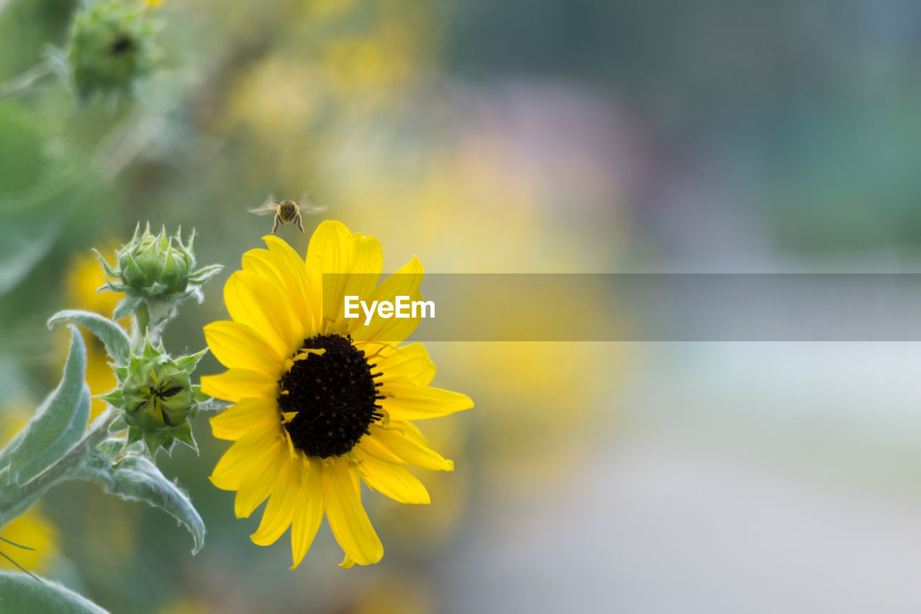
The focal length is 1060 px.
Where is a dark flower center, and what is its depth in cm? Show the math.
Position in the image: (329, 397)
Opposite edges: (321, 457), (338, 335)
Size in the image = sqrt((338 - 321)^2 + (457 - 335)^2) = 123 px
True size ≈ 2.8 cm
Distance from the camera = focal length * true size / size in the image = 1060 * 2.8 / 123 = 24.1 cm
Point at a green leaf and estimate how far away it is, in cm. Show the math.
Position in the image: (150, 491)
Opposite edges: (85, 466), (203, 524)
Size in the image = sqrt((203 - 85)^2 + (524 - 466)^2) = 131 px
True size ≈ 2.8 cm
Distance from the camera = focal length * true size / size in the image = 1060 * 2.8 / 131 = 22.7 cm
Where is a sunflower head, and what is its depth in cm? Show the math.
Position in the image: (321, 393)
Opposite edges: (318, 227), (342, 564)
Size in the image = sqrt((342 - 318)^2 + (564 - 227)^2) = 338 px
True size ≈ 7.5 cm
Distance from the camera = focal length * true size / size in the image = 1060 * 7.5 / 338 = 23.5 cm
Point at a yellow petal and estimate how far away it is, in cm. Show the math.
Position in the image: (306, 509)
Opposite edges: (295, 568), (314, 458)
Size in the image = sqrt((314 - 295)^2 + (568 - 458)^2) = 112 px
True size ≈ 2.4 cm
Distance from the camera = focal length * true size / size in the image = 1060 * 2.4 / 112 = 22.7 cm
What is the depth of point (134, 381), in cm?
22.0
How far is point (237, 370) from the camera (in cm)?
21.8
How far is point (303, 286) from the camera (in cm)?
23.3
